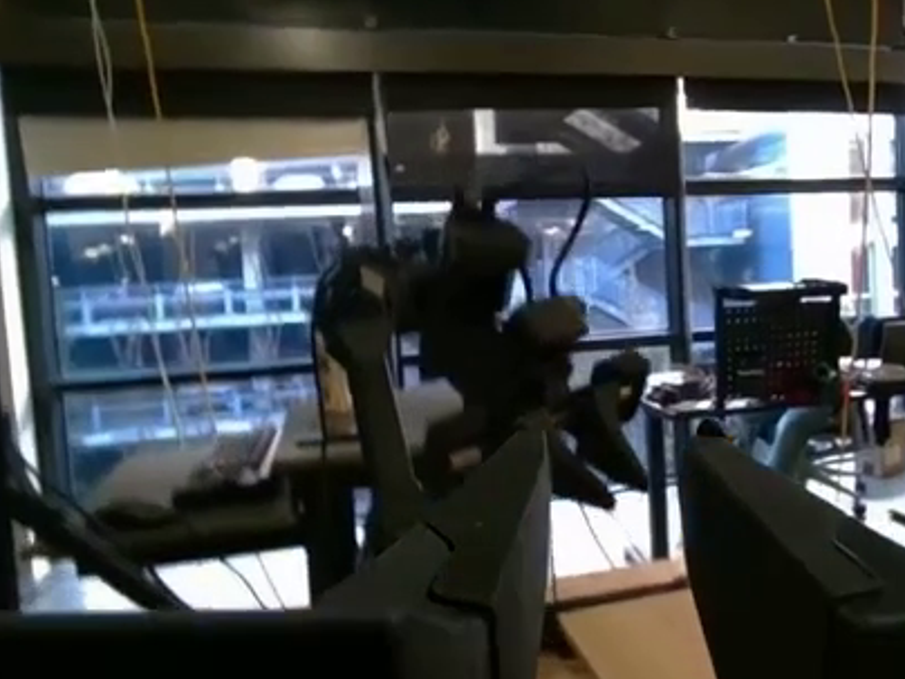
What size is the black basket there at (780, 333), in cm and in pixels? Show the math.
Actual size ≈ 42.5 cm
Edge pixels: (780, 285), (780, 404)
Apparent size = 404 - 285 = 119 px
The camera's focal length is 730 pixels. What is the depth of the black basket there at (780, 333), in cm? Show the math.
Depth = focal length · actual size / apparent size = 730 · 42.5 / 119 = 260.7 cm
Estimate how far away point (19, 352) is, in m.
3.23
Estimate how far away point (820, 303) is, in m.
2.65
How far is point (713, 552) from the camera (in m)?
0.09
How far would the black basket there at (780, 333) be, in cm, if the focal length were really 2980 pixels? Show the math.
Depth = focal length · actual size / apparent size = 2980 · 42.5 / 119 = 1064.3 cm
